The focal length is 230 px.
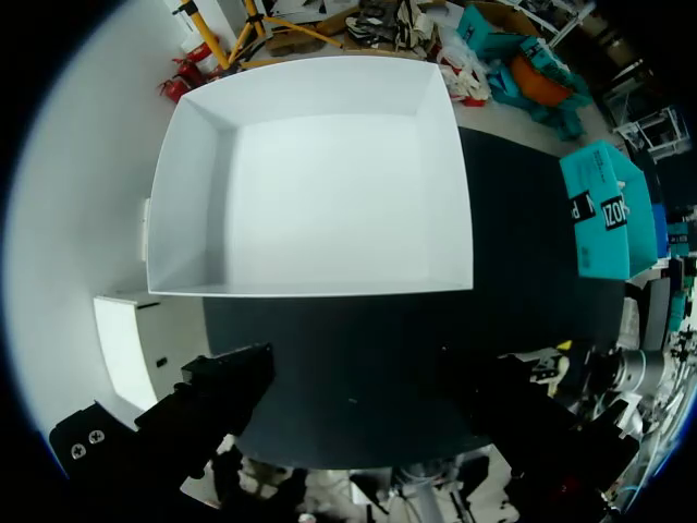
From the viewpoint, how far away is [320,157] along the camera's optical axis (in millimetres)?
336

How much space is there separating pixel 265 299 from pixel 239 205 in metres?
0.16

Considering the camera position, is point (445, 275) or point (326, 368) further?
point (326, 368)

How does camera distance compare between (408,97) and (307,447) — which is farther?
(307,447)

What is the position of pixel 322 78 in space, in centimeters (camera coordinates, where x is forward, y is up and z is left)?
(24.1, 26.4, 4.5)

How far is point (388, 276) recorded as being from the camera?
1.123 feet

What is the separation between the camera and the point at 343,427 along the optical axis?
1.139ft

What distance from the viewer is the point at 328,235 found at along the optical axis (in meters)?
0.34

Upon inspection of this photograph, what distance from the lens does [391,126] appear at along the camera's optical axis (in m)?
0.34

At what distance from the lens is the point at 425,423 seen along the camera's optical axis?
0.35m

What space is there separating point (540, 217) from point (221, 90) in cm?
60.9

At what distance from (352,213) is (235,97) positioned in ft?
0.89

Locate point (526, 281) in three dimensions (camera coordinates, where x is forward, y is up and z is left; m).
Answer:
(0.347, -0.027, -0.324)

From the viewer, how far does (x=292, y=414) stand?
346 mm

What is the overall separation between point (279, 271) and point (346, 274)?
0.10 m

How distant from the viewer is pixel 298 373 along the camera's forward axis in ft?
1.13

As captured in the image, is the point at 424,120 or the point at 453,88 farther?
the point at 453,88

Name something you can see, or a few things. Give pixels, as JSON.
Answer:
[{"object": "teal box", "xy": [604, 213]}]
